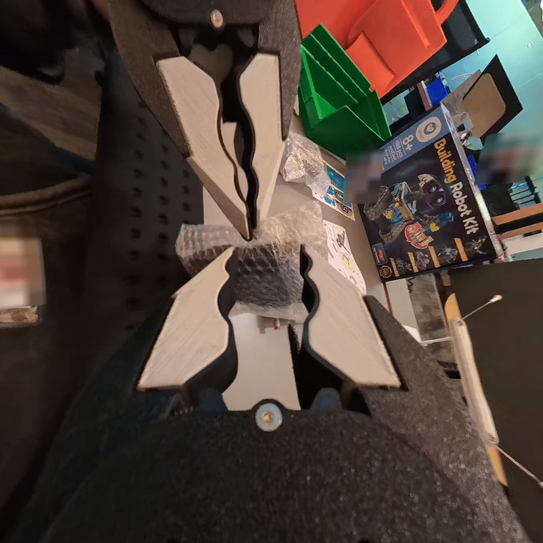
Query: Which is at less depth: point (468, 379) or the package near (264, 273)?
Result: package near (264, 273)
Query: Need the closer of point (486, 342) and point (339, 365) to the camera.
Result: point (339, 365)
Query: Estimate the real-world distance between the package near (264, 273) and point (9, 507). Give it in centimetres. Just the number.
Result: 21.7
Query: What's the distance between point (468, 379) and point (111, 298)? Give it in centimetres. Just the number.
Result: 57.3
